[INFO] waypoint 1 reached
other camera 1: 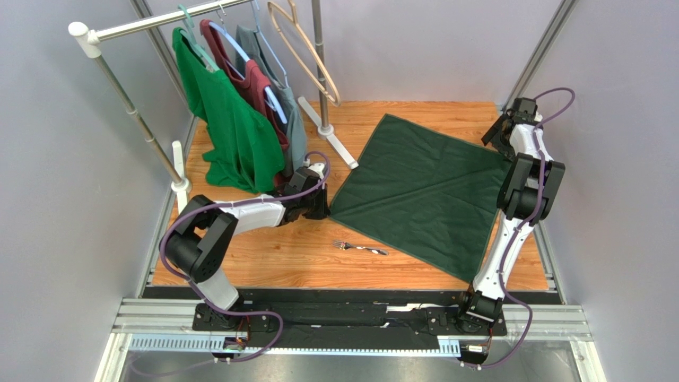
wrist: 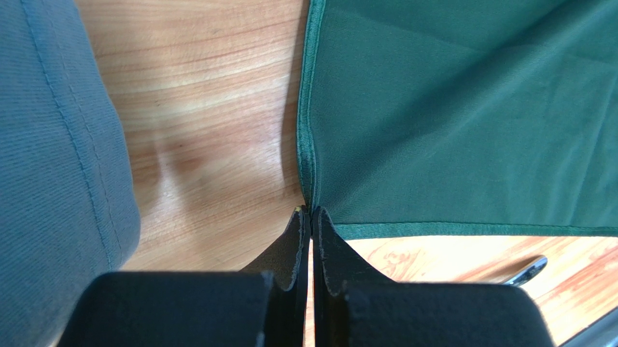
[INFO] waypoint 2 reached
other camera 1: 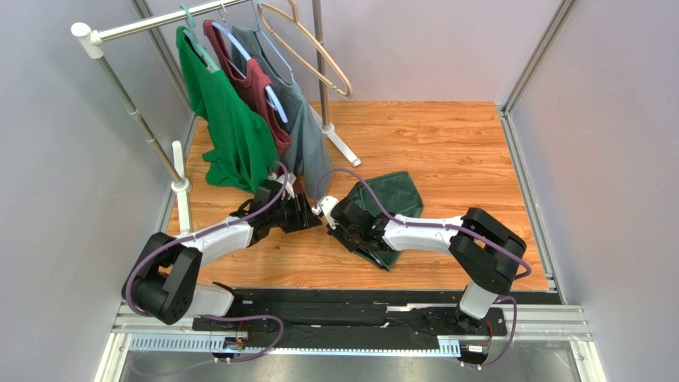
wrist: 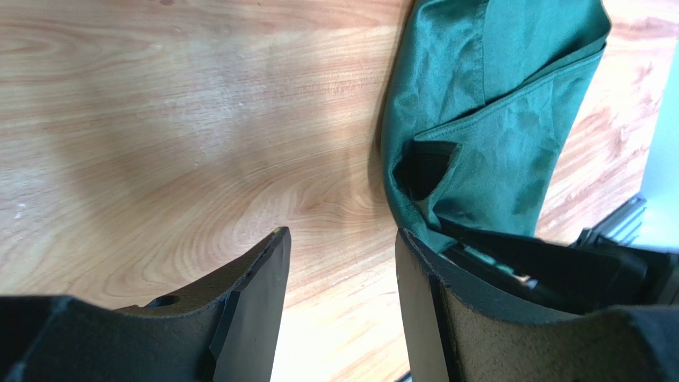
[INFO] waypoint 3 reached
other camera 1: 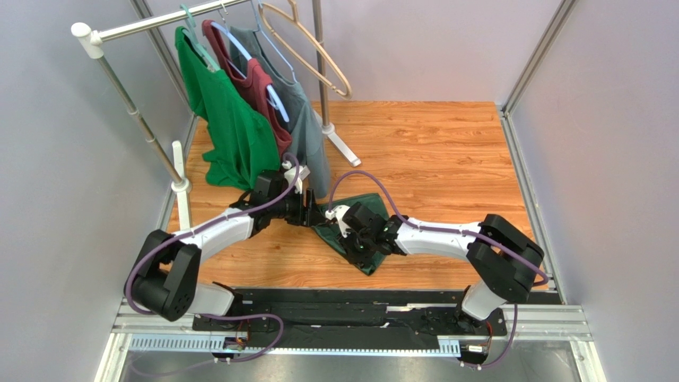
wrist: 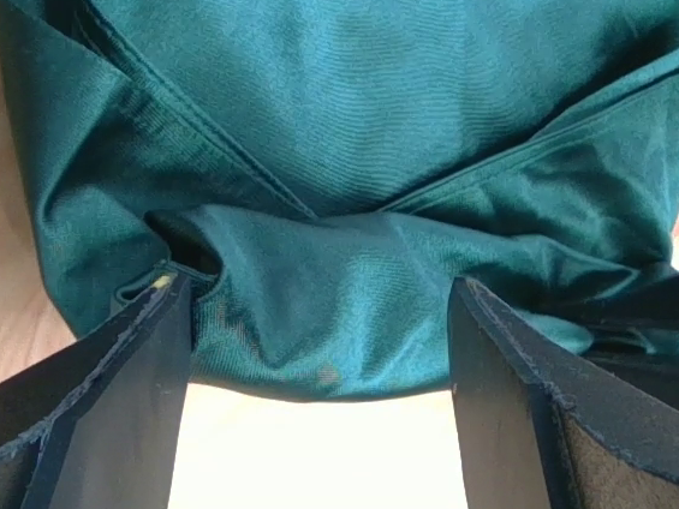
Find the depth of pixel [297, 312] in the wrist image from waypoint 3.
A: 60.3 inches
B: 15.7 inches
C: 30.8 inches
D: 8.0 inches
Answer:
D: 8.0 inches
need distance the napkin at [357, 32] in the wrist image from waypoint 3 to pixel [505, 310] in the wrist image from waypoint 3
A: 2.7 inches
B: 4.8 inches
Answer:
B: 4.8 inches
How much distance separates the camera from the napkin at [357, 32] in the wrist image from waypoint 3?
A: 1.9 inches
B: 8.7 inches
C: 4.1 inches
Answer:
B: 8.7 inches
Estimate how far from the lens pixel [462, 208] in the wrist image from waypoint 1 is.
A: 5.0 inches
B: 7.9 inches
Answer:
B: 7.9 inches
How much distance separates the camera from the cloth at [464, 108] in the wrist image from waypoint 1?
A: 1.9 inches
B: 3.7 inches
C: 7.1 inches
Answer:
C: 7.1 inches
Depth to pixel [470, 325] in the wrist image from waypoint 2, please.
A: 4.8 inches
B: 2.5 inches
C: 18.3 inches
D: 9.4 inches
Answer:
B: 2.5 inches
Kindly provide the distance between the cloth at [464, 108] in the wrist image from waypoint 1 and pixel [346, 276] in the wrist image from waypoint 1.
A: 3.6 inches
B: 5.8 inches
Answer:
B: 5.8 inches
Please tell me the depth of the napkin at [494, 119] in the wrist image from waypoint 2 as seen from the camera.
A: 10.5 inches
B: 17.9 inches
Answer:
A: 10.5 inches
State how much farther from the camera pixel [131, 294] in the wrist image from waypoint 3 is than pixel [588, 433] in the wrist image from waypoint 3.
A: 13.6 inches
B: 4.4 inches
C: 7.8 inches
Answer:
B: 4.4 inches
